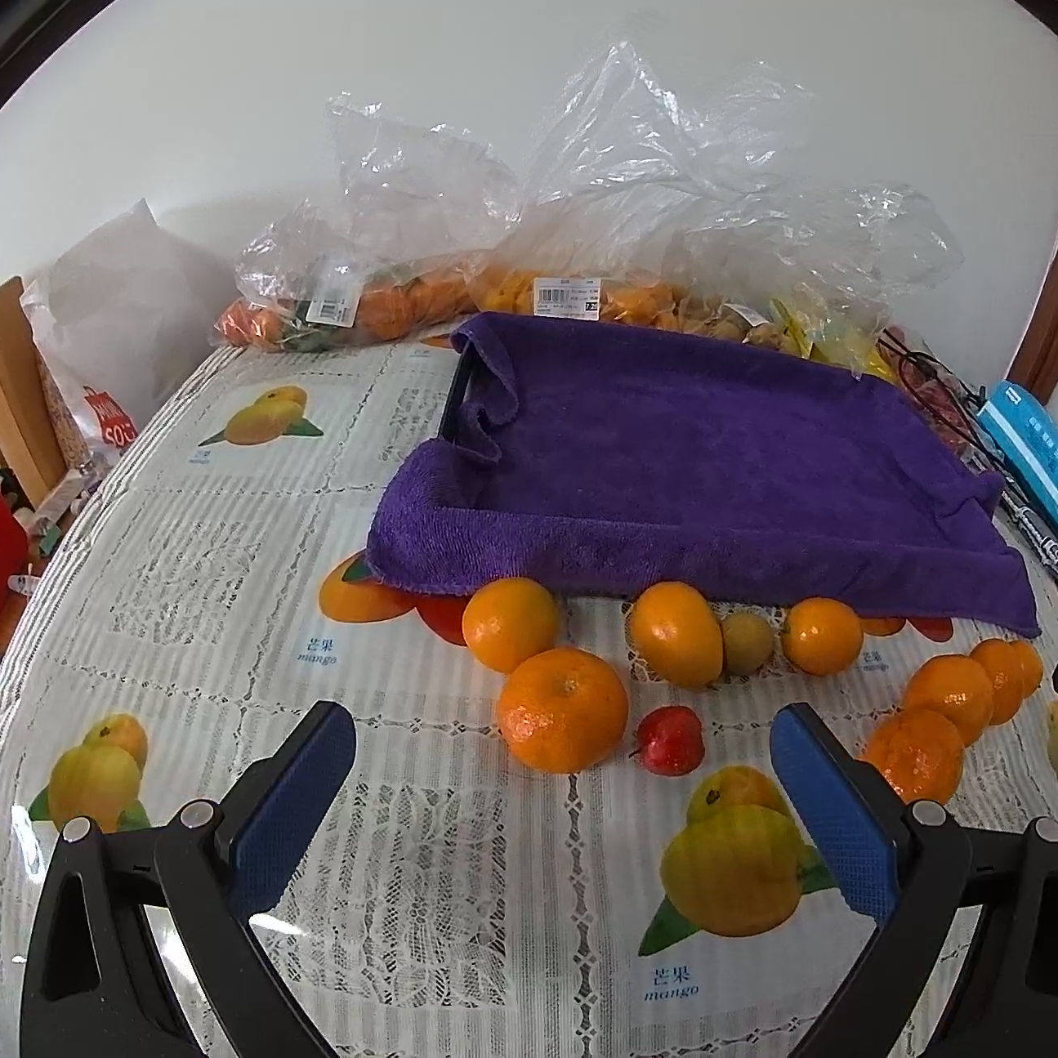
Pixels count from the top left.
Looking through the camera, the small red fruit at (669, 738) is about 15.1 cm away.
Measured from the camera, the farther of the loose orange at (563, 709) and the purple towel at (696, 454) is the purple towel.
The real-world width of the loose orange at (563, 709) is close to 4.1 cm.
